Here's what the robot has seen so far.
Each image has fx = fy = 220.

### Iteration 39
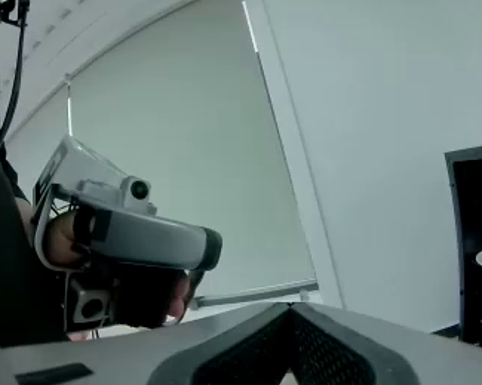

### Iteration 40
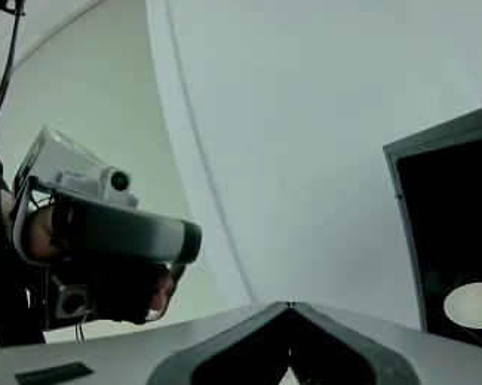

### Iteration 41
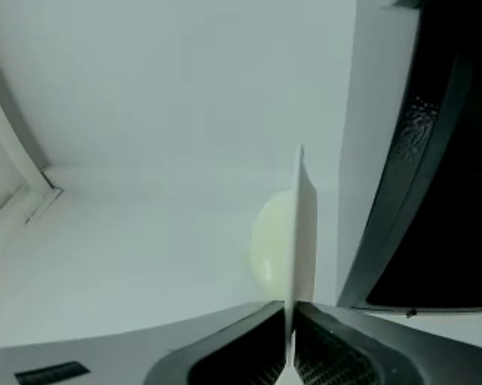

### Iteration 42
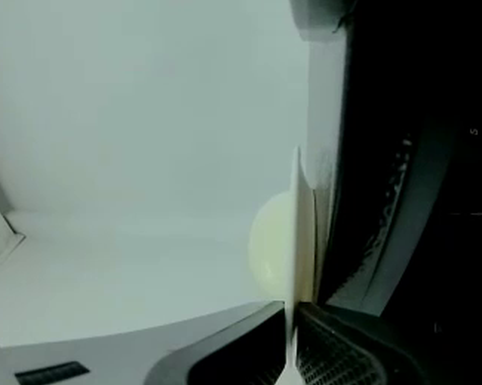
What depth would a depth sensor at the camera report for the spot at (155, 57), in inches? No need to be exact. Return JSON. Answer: {"answer_in": 19}
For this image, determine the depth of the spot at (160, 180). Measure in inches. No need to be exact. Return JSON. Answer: {"answer_in": 27}
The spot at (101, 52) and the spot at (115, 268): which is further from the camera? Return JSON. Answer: {"answer": "spot at (115, 268)"}
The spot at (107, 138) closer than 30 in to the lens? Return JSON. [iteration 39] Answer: {"answer": false}
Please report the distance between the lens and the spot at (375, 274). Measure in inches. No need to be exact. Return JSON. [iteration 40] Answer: {"answer_in": 27}
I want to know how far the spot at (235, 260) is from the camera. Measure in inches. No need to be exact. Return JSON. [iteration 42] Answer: {"answer_in": 30}
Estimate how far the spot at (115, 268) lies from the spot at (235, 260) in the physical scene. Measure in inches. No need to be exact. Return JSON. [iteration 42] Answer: {"answer_in": 19}
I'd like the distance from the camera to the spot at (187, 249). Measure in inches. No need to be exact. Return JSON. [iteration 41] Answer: {"answer_in": 31}
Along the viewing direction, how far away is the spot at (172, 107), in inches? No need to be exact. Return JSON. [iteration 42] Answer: {"answer_in": 22}
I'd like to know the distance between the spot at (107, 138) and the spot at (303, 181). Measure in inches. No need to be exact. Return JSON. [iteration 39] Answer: {"answer_in": 57}
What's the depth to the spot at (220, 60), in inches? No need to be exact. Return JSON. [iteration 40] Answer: {"answer_in": 30}
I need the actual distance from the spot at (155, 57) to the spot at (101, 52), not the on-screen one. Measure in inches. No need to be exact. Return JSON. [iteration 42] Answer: {"answer_in": 7}
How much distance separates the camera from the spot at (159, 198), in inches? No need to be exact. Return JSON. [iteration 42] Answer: {"answer_in": 29}
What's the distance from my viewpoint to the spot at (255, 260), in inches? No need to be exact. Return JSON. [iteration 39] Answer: {"answer_in": 49}
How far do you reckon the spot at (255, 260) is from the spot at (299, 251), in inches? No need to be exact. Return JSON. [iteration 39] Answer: {"answer_in": 10}
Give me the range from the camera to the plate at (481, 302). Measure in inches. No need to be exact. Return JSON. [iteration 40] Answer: {"answer_in": 10}
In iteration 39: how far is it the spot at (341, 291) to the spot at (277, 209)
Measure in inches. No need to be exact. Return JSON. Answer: {"answer_in": 21}
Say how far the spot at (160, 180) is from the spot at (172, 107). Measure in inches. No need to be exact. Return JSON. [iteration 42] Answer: {"answer_in": 9}
